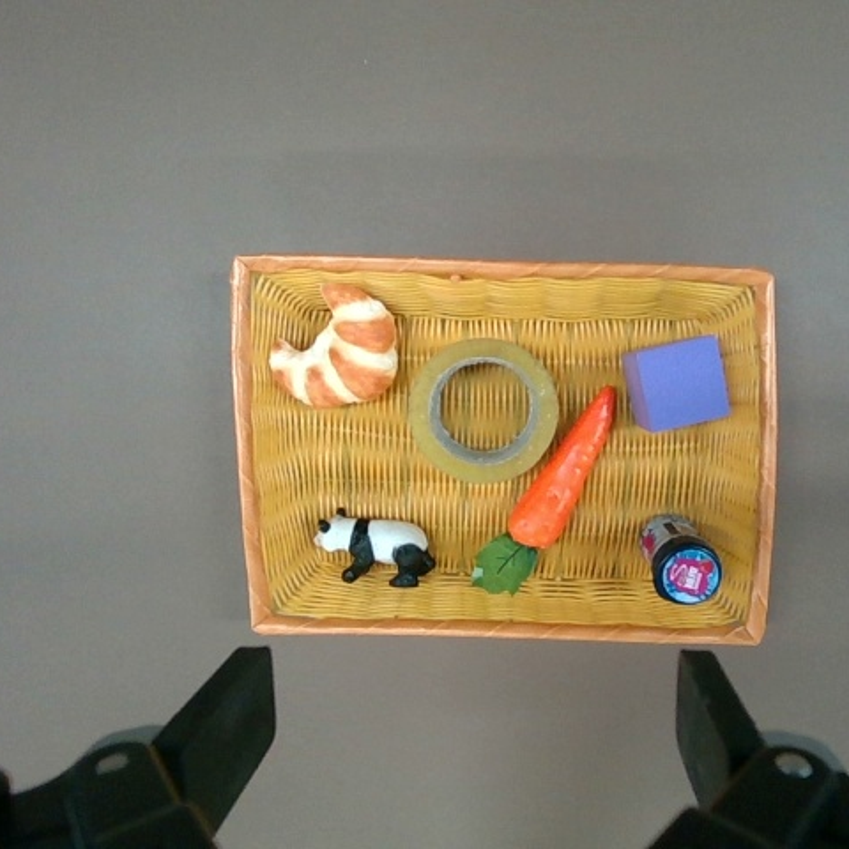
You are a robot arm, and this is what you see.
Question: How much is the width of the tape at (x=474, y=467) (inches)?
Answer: 4.4 inches.

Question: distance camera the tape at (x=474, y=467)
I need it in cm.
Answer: 52.2 centimeters.

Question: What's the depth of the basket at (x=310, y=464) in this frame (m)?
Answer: 0.565 meters.

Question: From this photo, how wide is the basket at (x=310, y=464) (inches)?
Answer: 10.9 inches.

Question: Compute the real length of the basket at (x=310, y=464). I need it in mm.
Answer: 399 millimeters.

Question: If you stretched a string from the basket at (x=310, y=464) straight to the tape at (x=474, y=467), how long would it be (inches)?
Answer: 5.7 inches.

